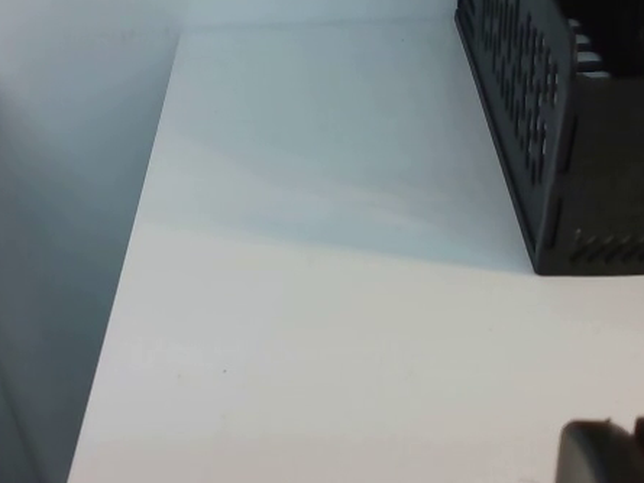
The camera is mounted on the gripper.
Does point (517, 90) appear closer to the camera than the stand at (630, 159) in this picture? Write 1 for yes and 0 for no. 0
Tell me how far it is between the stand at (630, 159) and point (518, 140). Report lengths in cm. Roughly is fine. Straight line: 8 cm.
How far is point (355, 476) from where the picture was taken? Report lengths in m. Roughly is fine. 0.31 m.
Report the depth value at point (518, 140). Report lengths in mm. Around 425 mm.
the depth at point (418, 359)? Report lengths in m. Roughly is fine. I'd estimate 0.35 m.
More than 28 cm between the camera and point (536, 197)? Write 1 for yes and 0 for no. 1
